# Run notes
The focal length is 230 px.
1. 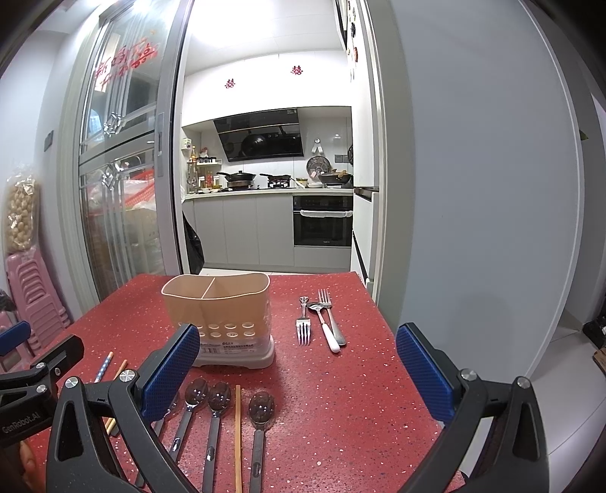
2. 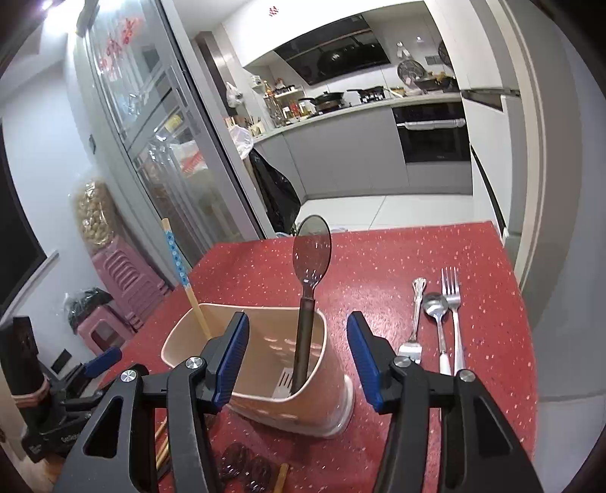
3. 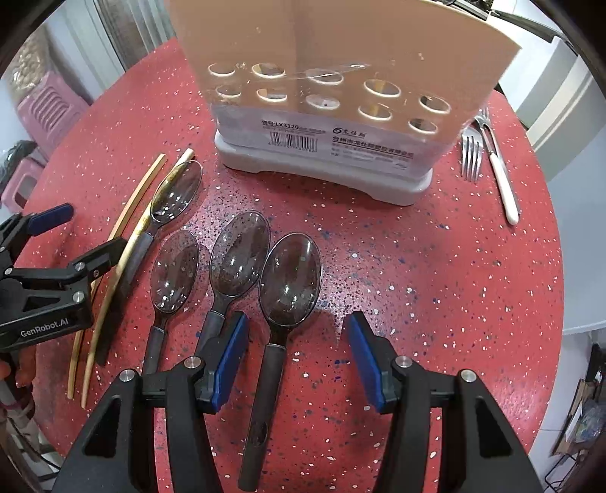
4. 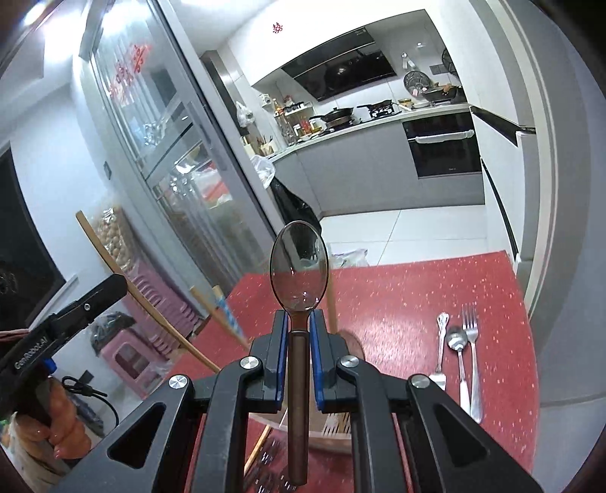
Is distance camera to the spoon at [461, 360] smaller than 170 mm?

No

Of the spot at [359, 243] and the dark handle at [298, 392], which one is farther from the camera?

The spot at [359, 243]

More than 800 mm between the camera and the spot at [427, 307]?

No

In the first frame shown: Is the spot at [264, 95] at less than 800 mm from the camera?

No

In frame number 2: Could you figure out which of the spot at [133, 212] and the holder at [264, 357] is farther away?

The spot at [133, 212]

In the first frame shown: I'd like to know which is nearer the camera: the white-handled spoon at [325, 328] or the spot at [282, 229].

The white-handled spoon at [325, 328]

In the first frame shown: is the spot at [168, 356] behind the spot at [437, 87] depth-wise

No

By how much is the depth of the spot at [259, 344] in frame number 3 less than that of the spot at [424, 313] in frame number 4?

237 mm

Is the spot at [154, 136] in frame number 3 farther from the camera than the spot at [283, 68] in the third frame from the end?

No

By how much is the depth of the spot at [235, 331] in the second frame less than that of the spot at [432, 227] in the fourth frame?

1394 mm

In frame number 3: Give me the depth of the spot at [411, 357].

121 mm

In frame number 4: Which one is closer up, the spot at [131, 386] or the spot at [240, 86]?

The spot at [131, 386]

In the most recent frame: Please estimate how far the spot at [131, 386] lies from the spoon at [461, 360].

1873 mm

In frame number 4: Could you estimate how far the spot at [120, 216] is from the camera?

1172 mm

